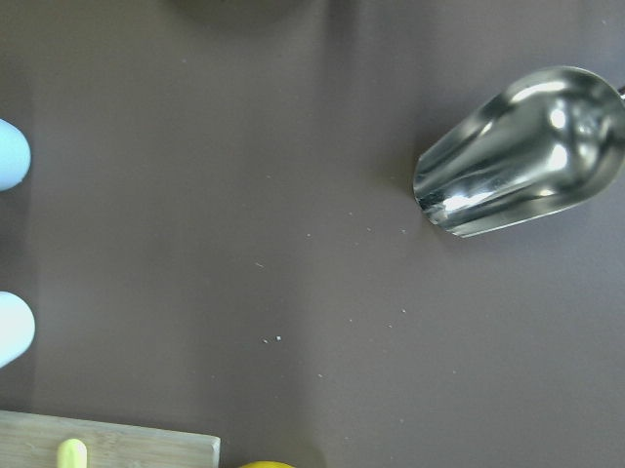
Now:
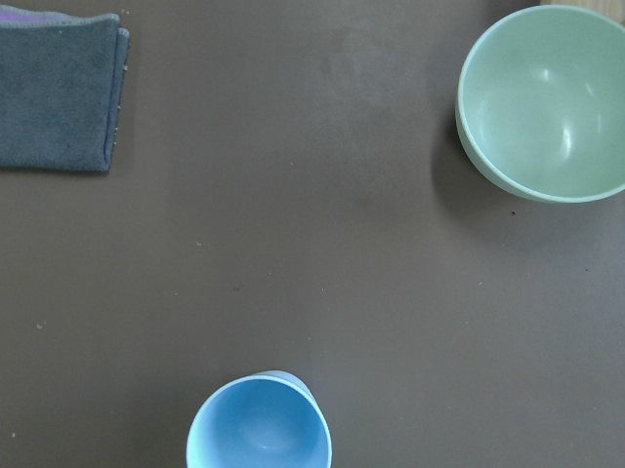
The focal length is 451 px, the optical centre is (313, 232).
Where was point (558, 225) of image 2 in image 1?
[262, 14]
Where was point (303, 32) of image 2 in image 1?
out of view
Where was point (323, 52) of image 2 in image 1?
out of view
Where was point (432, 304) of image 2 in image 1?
[141, 77]
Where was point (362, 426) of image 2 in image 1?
[71, 174]
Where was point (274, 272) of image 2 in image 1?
[10, 40]
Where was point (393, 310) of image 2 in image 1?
[107, 79]
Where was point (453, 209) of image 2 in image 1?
out of view
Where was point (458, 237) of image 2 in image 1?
[172, 19]
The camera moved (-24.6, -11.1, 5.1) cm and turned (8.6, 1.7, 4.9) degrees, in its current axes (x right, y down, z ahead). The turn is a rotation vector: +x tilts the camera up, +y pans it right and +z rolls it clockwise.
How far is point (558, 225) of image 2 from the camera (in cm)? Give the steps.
Same point in image 1: (262, 14)
Lens distortion: small
With the camera's turn undone = (262, 14) rotated by (-8.6, -1.7, -4.9) degrees = (237, 97)
Disparity in x = 237 - 558 = -321 px
Pixels from centre = 237 - 313 = -76 px
Depth = (focal length * move right - pixels from centre * move ahead) / disparity = (451 * (-24.6) - (-76) * 5.1) / (-321) = (-11094.6 - (-387.6)) / (-321) = -10707 / (-321) = 33.4 cm
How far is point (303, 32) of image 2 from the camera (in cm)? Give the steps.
Same point in image 1: out of view, so can't triangulate
Depth: about 36.0 cm
